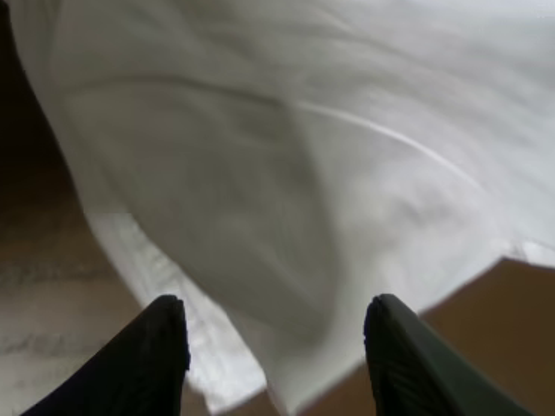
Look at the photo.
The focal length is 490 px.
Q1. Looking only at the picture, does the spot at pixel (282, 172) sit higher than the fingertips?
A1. Yes.

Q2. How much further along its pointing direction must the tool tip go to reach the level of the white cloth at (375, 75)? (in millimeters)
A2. Approx. 82 mm.

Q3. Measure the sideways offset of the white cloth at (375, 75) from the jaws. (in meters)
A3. 0.03 m to the right.

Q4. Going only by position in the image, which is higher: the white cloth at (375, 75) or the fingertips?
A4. The white cloth at (375, 75).

